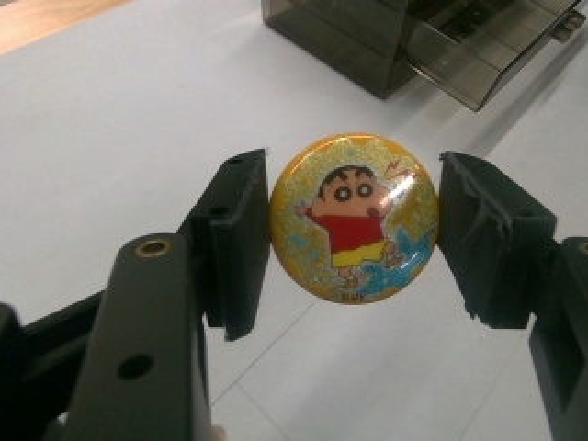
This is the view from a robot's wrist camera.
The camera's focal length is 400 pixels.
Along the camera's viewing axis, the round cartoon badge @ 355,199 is 0.090 m out.
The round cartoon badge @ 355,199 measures 0.040 m across.
